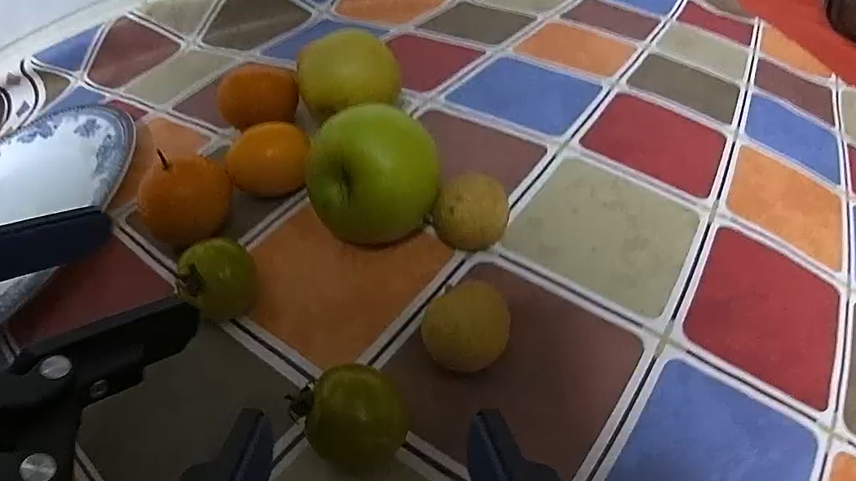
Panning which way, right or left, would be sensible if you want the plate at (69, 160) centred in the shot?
left
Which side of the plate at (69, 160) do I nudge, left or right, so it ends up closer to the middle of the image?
left
